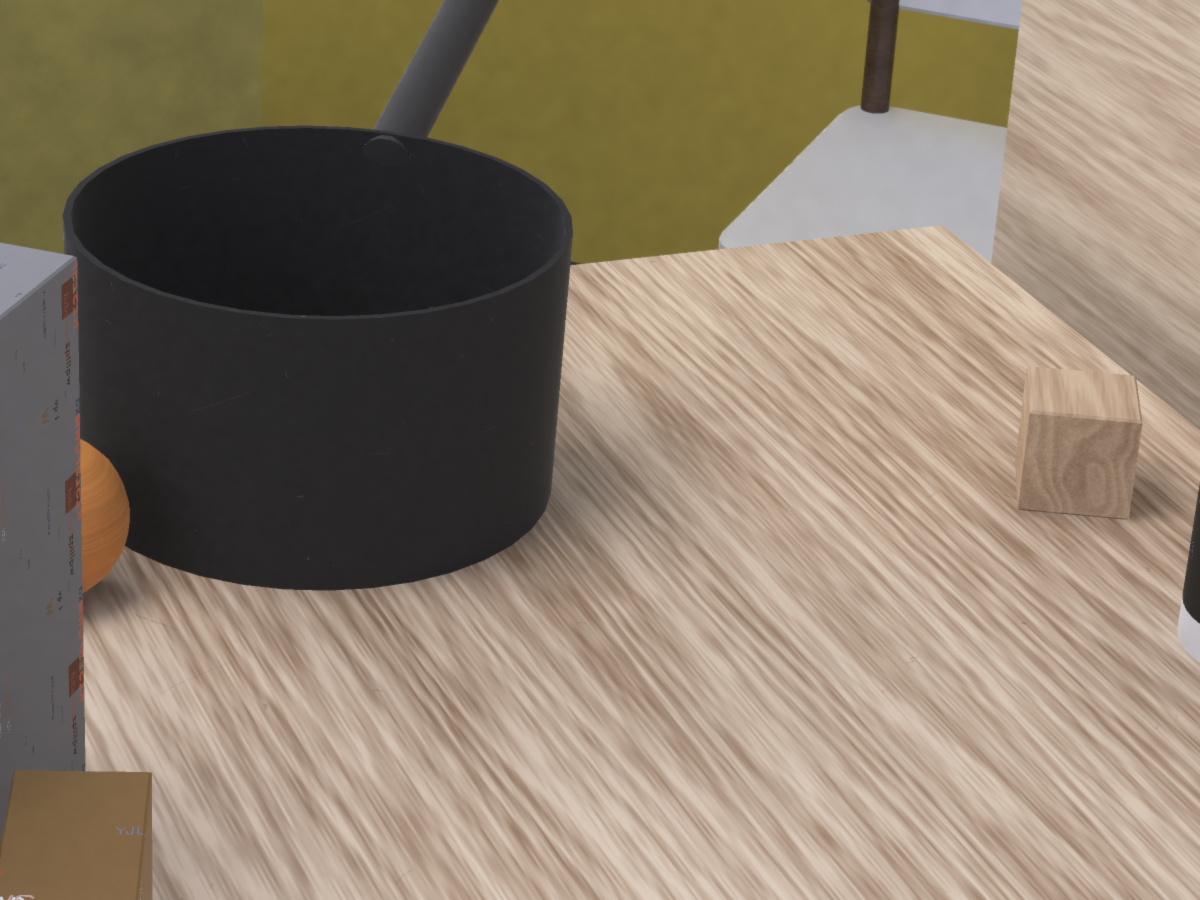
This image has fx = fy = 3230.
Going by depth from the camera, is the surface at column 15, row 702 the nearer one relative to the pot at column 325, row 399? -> yes
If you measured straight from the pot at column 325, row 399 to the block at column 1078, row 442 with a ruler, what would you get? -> 32 centimeters
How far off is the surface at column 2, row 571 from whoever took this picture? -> 100 centimeters
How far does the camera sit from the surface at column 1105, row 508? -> 133 centimeters
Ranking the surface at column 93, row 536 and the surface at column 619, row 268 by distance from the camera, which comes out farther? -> the surface at column 619, row 268
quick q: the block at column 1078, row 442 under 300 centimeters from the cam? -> yes
